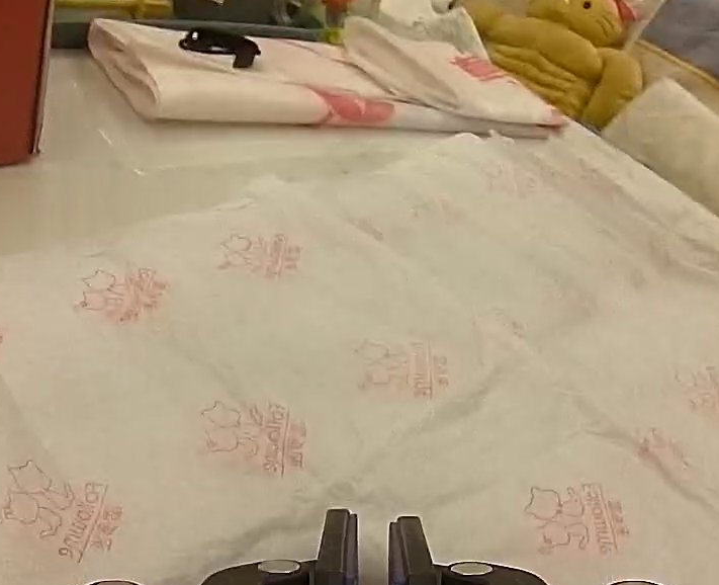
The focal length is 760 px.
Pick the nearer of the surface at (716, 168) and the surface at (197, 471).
The surface at (197, 471)
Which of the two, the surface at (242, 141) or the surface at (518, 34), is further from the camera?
The surface at (518, 34)
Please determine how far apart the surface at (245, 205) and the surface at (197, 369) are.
118 mm
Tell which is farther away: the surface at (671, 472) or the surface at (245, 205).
The surface at (245, 205)
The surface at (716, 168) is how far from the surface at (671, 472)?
1207 mm
